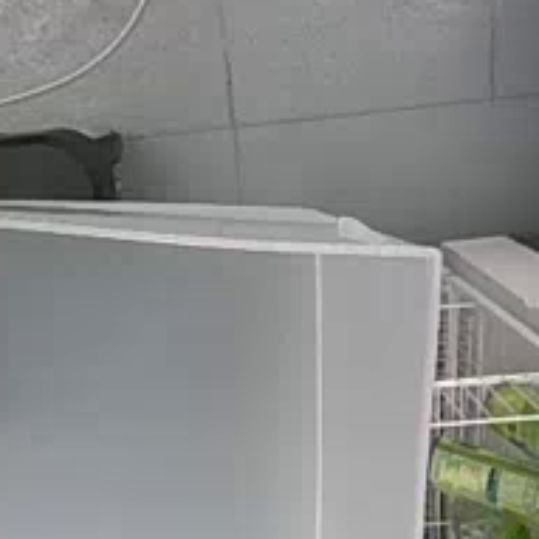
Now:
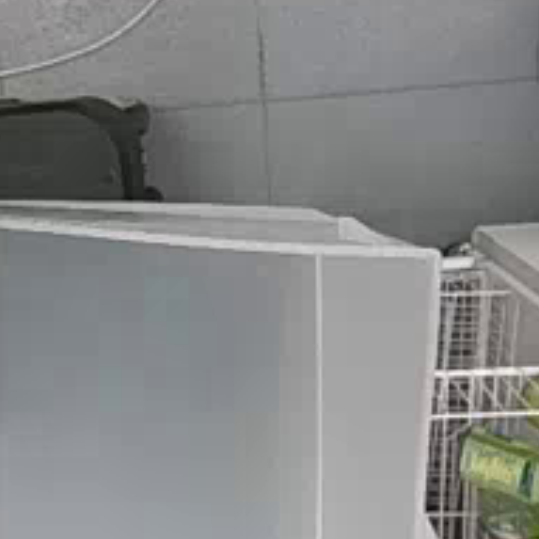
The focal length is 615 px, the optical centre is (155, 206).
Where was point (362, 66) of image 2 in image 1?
[326, 91]
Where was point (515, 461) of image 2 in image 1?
[480, 468]
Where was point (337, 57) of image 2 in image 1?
[302, 83]
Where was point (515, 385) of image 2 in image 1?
[478, 395]
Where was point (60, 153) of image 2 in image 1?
[35, 185]
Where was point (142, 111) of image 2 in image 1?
[115, 140]
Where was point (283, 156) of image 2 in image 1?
[254, 180]
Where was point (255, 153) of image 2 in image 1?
[227, 178]
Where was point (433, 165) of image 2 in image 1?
[398, 184]
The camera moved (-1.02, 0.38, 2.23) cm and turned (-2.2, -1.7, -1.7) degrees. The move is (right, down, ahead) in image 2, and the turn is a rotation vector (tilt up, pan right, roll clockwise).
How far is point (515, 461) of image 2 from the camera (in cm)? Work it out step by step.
Same point in image 1: (480, 468)
Lens distortion: small
Corrected for the turn = (480, 468) rotated by (2.2, 1.7, 1.7) degrees = (491, 454)
Shift in x = 491 - 515 = -24 px
Pixels from centre = 491 - 155 = 336 px
Depth = (focal length × move right - pixels from centre × move ahead) / shift = (615 × (-1.02) - 336 × 2.23) / (-24) = (-627.3 - 749.28) / (-24) = -1376.58 / (-24) = 57.4 cm
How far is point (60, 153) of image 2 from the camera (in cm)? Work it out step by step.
Same point in image 1: (35, 185)
Lens distortion: small
Corrected for the turn = (35, 185) rotated by (2.2, 1.7, 1.7) degrees = (55, 158)
Shift in x = 55 - 60 = -5 px, too small to triangulate
Estimated depth ≈ 65.5 cm
